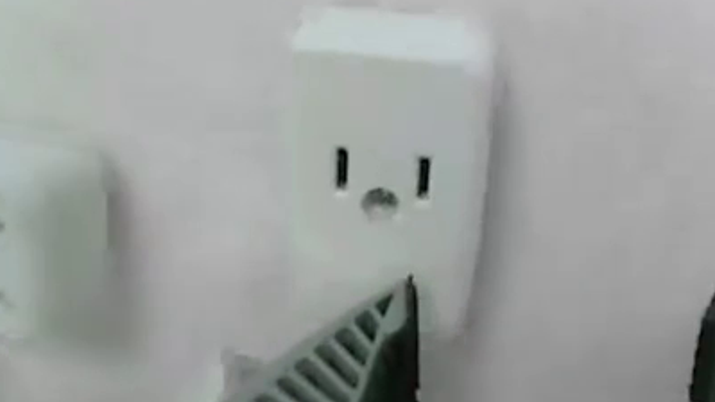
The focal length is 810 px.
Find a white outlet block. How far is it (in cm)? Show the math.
Location: (389, 173)
Endpoints: (289, 159), (487, 179)
Apparent size = sqrt((487 - 289)^2 + (179 - 159)^2) = 199 px
Physical size: about 3.1 cm
Depth = focal length * physical size / apparent size = 810 * 3.1 / 199 = 12.6 cm
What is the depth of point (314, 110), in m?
0.12
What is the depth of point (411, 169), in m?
0.12
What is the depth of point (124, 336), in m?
0.16
